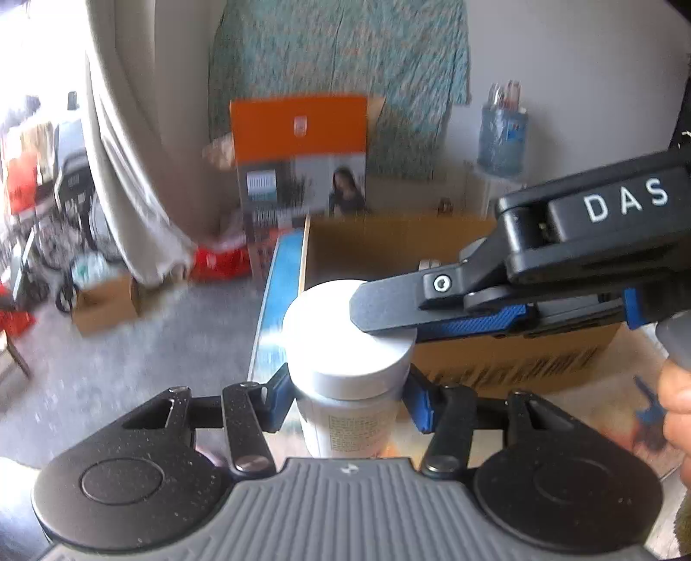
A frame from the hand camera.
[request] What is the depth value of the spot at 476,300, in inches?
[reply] 3.1 in
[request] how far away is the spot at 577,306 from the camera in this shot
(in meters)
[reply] 0.110 m
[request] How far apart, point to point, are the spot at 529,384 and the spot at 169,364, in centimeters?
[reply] 101.3 cm
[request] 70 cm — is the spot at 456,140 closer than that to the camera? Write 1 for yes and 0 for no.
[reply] 0
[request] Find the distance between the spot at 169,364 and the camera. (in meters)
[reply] 0.927 m
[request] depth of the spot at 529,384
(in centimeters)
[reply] 26.6 cm
